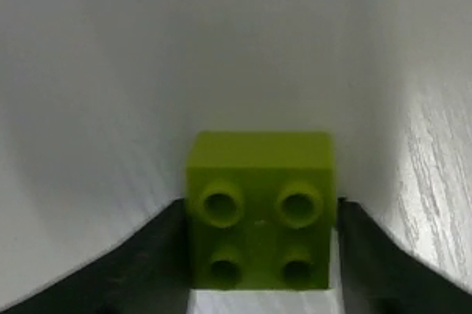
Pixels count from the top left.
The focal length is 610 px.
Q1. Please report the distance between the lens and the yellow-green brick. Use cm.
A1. 13.2

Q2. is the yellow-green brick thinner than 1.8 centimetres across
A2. no

